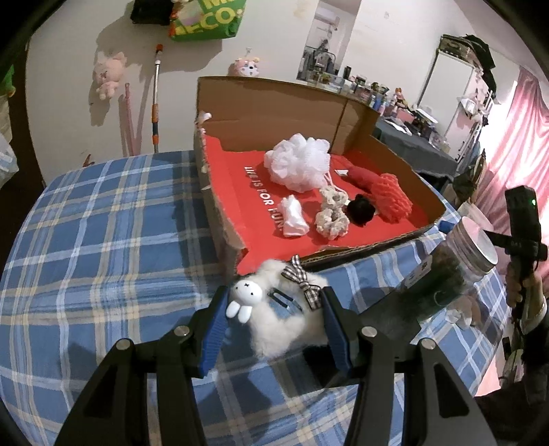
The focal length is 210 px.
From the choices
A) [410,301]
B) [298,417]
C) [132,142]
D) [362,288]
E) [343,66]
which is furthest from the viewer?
[343,66]

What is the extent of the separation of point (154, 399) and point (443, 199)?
2.311 feet

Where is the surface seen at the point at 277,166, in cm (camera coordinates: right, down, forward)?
(0.3, -9.3, 26.3)

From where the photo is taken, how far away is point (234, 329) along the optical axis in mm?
158

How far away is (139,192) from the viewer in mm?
240

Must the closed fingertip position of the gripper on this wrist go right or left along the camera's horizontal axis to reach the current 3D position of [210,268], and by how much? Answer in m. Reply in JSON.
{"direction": "left", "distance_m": 0.061}

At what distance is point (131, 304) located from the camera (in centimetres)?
14.7

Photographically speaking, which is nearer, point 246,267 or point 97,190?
point 246,267

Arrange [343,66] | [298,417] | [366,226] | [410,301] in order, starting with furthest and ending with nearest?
[343,66] → [366,226] → [410,301] → [298,417]

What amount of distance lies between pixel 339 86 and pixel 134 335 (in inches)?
58.60

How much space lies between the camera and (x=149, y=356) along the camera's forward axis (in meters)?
0.06

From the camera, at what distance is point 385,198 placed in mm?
298

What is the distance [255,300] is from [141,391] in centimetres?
7.1

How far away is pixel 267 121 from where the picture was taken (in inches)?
12.86

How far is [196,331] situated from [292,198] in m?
0.20

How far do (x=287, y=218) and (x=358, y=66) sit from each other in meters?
1.53

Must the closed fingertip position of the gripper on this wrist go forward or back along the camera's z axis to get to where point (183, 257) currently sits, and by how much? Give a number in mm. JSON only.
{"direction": "forward", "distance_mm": 63}

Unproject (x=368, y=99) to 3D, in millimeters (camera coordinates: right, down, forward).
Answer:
(612, -912, 1061)

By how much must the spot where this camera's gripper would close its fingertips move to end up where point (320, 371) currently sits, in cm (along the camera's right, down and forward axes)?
(3.7, 7.2, 1.0)

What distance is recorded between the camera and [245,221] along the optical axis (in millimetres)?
231

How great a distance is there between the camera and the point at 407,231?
0.31m

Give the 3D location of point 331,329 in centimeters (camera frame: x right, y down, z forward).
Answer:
(2.6, 4.2, 8.9)

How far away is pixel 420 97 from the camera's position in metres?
1.31

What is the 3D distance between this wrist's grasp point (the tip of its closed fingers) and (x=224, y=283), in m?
0.07

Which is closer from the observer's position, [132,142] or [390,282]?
[390,282]

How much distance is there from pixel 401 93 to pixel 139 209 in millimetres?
1948

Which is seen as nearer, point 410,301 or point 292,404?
point 292,404
